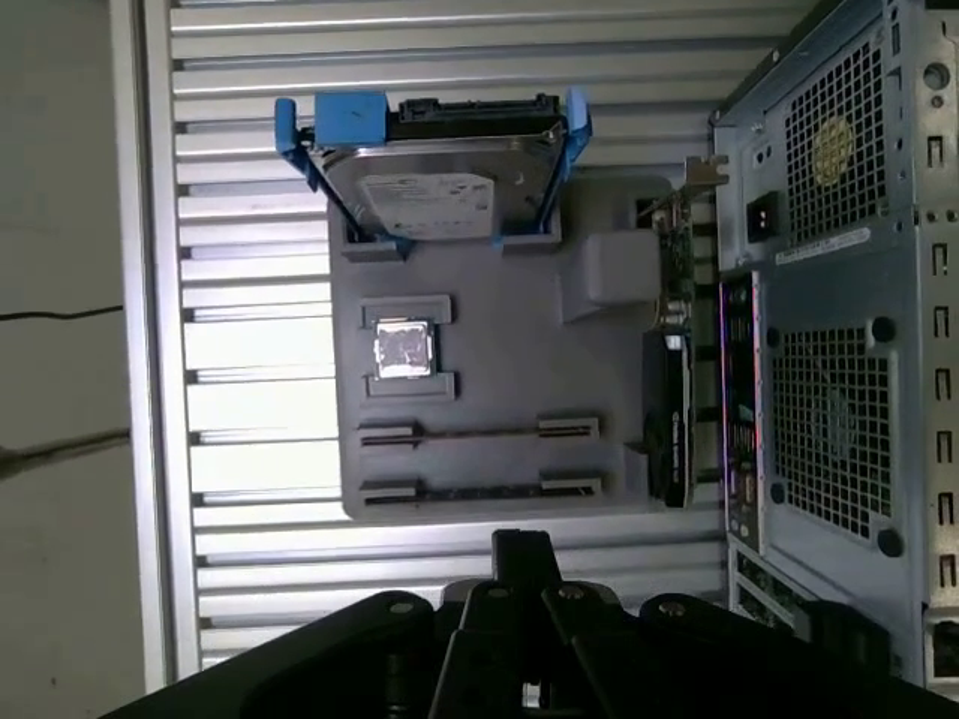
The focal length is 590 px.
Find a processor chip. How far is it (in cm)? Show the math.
Location: (405, 340)
Opposite edges: (375, 349), (432, 349)
Span in pixels = 432 - 375 = 57 px
Real span: about 3.4 cm
Distance = focal length * real span / span in pixels = 590 * 3.4 / 57 = 35.2 cm
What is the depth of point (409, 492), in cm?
34.8
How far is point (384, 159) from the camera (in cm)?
23.0
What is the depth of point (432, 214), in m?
0.305
